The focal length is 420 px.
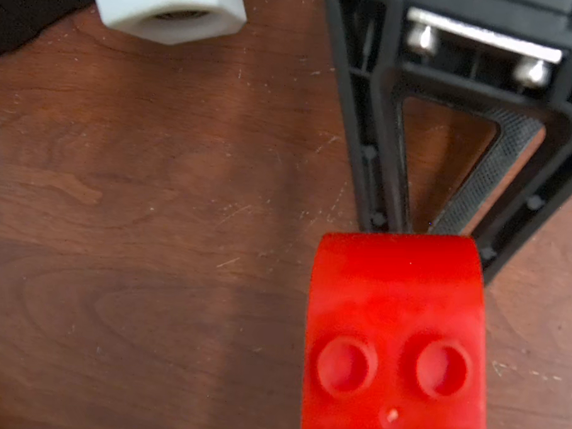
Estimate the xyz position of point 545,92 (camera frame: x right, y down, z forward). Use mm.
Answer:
(53, -24, 77)

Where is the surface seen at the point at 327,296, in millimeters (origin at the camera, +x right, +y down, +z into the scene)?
(8, 14, 76)

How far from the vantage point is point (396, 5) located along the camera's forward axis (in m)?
0.080

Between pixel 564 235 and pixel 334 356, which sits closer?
pixel 334 356

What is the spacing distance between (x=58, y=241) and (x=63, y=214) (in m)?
0.012

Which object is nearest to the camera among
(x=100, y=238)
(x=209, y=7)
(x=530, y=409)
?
(x=209, y=7)

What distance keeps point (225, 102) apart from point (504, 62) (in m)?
0.154

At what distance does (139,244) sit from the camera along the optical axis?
215 millimetres

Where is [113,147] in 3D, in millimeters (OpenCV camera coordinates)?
(-78, -30, 231)

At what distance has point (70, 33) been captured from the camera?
0.834ft

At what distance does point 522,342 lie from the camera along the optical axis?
0.148m

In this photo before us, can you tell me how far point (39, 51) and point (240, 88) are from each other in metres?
0.113

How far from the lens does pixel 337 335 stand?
72mm

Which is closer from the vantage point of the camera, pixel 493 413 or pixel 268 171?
pixel 493 413

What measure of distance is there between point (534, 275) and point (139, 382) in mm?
169

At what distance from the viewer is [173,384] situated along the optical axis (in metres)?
0.195

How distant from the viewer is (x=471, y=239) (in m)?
0.075

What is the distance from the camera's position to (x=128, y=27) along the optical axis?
12.0 centimetres

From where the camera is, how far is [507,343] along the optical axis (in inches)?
5.90

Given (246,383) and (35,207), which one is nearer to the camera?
(246,383)

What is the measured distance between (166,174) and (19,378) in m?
0.102

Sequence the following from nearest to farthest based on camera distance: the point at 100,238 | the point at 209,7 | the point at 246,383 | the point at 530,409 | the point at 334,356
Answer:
1. the point at 334,356
2. the point at 209,7
3. the point at 530,409
4. the point at 246,383
5. the point at 100,238

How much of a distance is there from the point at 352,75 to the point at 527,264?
4.23 inches
